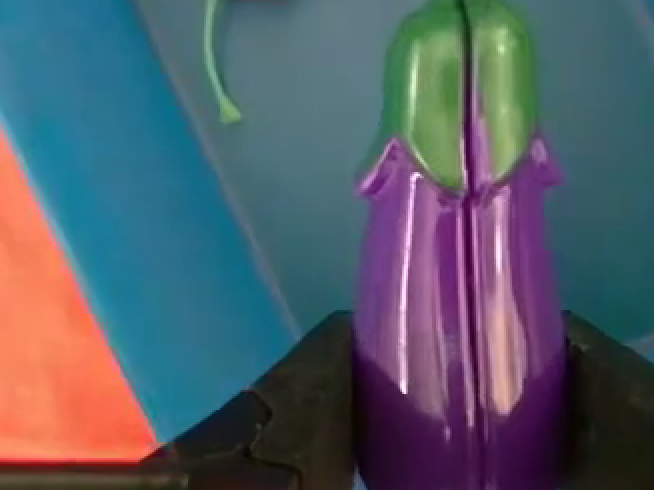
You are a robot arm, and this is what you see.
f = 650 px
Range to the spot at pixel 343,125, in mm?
152 mm.

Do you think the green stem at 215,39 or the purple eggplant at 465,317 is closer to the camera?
The purple eggplant.

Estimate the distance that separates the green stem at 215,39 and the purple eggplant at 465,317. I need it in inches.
4 in.

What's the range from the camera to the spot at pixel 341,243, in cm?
16 cm.

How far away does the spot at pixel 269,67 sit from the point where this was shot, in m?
0.15 m.

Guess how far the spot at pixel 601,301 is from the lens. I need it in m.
0.15 m.

